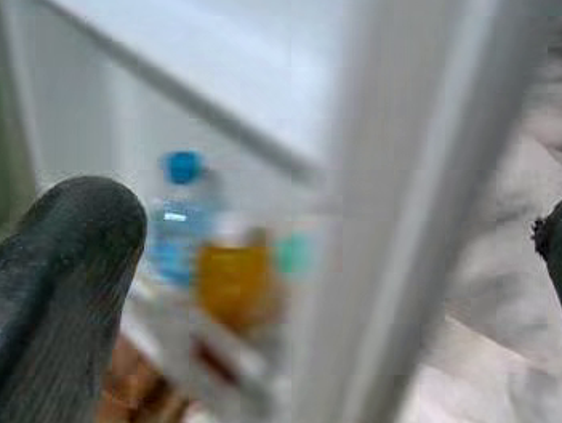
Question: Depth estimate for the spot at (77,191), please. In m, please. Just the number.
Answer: 0.092

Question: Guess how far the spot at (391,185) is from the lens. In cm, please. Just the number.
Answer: 35.4

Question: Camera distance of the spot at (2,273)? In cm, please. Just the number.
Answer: 7.0

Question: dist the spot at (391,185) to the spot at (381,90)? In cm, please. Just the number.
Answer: 6.4

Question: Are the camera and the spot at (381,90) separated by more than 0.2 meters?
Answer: Yes.

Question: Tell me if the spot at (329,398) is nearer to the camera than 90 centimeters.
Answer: Yes.

